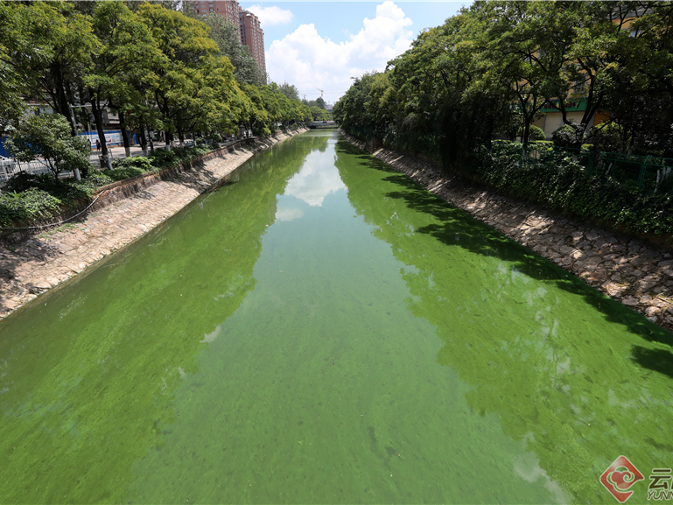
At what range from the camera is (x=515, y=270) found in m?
10.1

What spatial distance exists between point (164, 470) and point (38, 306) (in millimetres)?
6843

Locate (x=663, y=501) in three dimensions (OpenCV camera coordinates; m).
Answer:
(4.03, 3.05, 3.96)

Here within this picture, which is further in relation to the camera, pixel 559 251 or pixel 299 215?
pixel 299 215

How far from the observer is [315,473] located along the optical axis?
433 centimetres

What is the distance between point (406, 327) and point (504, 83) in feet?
41.2

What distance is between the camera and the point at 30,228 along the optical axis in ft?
32.8

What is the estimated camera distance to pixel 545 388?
18.5ft

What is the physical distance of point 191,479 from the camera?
4297mm

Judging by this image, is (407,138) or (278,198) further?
(407,138)

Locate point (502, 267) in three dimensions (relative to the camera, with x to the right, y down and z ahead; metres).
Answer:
(5.30, 0.47, 10.30)

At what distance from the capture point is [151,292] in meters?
9.18

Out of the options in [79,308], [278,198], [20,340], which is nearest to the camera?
[20,340]

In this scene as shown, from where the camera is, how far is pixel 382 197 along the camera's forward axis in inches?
786

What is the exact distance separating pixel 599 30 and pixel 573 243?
696 centimetres

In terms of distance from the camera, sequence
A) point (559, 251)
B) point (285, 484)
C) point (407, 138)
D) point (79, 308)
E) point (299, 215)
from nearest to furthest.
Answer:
1. point (285, 484)
2. point (79, 308)
3. point (559, 251)
4. point (299, 215)
5. point (407, 138)

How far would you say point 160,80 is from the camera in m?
18.5

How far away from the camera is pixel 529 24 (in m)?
12.0

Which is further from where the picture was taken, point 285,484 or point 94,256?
point 94,256

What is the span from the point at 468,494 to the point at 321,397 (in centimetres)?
248

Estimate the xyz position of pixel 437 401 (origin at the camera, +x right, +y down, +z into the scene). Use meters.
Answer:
(1.70, 2.50, 5.47)

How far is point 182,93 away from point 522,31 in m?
17.5

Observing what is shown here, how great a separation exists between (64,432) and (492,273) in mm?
10391
